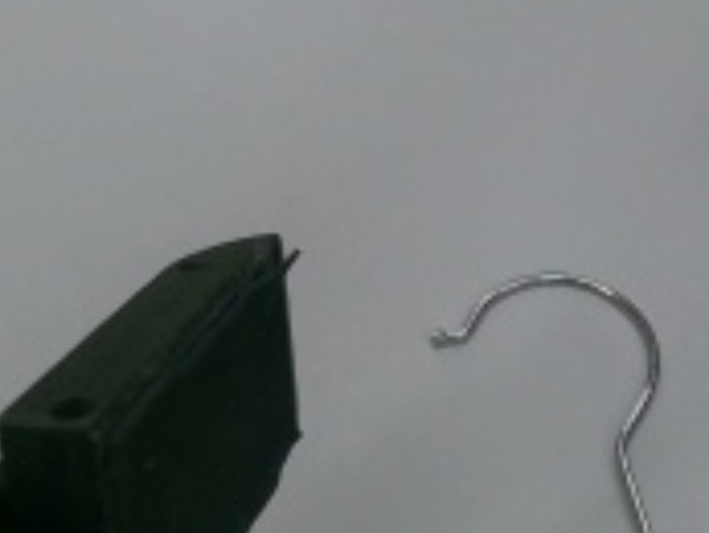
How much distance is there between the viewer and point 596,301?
0.707 ft

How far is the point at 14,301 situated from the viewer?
0.231 meters

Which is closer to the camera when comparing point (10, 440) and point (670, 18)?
point (10, 440)

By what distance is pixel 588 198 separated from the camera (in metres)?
0.236

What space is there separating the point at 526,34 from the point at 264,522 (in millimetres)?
171

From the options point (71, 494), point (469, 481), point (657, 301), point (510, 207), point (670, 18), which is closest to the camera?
point (71, 494)

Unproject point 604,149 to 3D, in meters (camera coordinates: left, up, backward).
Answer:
(-0.072, 0.034, -0.246)

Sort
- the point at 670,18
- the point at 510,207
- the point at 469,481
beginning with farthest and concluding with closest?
the point at 670,18 > the point at 510,207 > the point at 469,481

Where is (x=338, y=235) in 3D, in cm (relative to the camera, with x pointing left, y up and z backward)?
(0.3, 0.8, -23.5)

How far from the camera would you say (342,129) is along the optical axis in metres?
0.259

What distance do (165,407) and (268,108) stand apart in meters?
0.201

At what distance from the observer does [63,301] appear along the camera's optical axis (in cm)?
23.0

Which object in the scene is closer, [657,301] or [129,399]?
[129,399]

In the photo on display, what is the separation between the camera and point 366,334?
0.216 metres

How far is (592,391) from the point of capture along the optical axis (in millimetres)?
200

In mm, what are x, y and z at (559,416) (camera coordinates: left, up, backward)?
(-46, -34, -197)

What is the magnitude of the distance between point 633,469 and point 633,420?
0.45 inches

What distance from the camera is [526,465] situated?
19.1 centimetres

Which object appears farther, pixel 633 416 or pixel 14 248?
pixel 14 248

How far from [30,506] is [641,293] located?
17.4 cm

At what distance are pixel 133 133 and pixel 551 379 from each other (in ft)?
0.450

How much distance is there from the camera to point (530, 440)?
0.638 feet
